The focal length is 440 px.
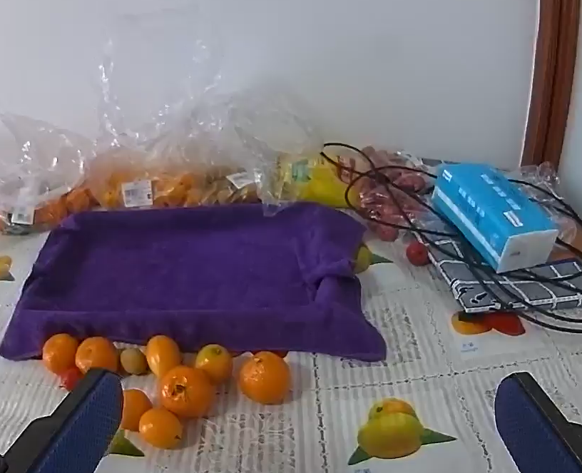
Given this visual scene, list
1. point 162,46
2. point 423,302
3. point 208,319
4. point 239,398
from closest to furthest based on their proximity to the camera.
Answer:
point 239,398 → point 208,319 → point 423,302 → point 162,46

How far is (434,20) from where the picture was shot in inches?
23.71

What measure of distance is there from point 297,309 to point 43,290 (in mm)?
288

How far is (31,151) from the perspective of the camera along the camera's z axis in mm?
519

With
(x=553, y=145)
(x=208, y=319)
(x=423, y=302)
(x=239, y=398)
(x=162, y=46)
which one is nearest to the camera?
(x=239, y=398)

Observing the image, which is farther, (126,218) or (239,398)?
(126,218)

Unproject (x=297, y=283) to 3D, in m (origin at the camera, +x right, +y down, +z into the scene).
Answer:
(0.007, 0.051, 0.475)

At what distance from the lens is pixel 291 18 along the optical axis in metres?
0.605

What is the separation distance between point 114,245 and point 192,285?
0.489 feet

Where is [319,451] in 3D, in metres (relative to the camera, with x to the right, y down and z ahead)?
(0.020, 0.164, 0.308)

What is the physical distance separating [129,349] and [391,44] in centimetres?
56.2

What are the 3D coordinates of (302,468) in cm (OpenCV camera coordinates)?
(0.7, 17.2, 29.4)

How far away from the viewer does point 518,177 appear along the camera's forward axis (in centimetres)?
63.1

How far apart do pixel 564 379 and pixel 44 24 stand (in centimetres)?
86.0

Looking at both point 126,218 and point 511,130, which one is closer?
point 126,218

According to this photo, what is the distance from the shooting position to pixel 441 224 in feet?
1.749

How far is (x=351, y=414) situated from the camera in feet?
1.105

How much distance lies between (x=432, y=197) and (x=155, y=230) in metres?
0.374

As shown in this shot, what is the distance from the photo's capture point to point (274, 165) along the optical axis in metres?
0.544

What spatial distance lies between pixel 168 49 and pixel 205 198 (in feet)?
0.707

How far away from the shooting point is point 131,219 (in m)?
0.562

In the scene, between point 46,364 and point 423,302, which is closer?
point 46,364

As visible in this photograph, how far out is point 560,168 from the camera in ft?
2.132
